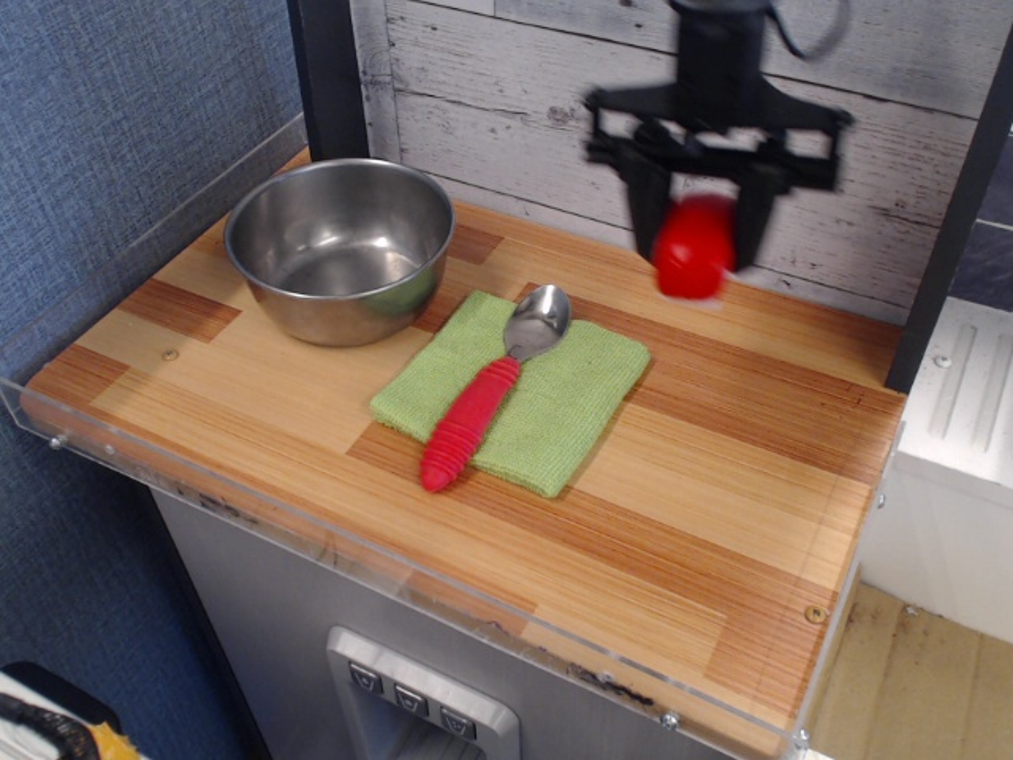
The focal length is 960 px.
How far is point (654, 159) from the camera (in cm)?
38.0
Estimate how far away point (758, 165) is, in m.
0.37
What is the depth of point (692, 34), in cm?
34.6
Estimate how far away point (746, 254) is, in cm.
39.2
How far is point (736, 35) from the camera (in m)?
0.34
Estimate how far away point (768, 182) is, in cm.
36.8
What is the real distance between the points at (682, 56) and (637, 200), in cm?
6.2
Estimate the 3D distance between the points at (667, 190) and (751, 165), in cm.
4.6
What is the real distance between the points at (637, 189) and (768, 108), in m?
0.06
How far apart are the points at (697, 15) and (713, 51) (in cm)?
1.8
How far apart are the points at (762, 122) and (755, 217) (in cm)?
3.8
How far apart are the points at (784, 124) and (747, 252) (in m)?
0.06
